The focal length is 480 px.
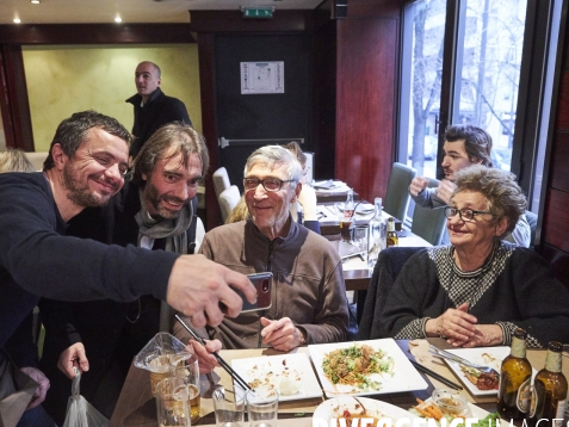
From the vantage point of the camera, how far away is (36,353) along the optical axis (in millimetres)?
1639

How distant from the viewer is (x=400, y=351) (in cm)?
138

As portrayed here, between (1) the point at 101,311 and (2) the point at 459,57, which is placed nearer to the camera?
(1) the point at 101,311

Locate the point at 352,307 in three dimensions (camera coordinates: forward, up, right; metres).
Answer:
(3.06, -0.59, 0.43)

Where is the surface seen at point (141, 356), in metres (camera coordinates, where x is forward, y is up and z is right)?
(1.24, -0.37, -0.37)

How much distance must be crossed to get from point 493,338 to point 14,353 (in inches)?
58.5

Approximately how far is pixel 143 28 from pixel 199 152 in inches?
195

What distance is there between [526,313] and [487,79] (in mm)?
2307

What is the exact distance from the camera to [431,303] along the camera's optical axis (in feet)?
5.55

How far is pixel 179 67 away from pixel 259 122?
2.03 meters

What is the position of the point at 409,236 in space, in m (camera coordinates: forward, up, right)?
(2.78, -0.13, 0.71)

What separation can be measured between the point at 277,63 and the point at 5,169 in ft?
12.3

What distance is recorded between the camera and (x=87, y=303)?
1.78 m

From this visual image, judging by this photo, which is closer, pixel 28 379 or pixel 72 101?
pixel 28 379

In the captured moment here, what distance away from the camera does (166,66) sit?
704 cm

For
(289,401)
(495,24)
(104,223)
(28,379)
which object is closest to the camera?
(289,401)

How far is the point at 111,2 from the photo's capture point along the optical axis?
4.69 m

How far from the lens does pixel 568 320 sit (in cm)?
150

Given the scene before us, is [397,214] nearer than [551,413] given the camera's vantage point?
No

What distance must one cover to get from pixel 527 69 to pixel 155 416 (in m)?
2.66

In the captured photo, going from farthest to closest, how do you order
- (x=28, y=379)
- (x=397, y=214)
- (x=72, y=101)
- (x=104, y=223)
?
(x=72, y=101) > (x=397, y=214) > (x=104, y=223) > (x=28, y=379)

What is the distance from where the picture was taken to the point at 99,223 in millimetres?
1729

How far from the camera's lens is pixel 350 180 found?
16.6 ft
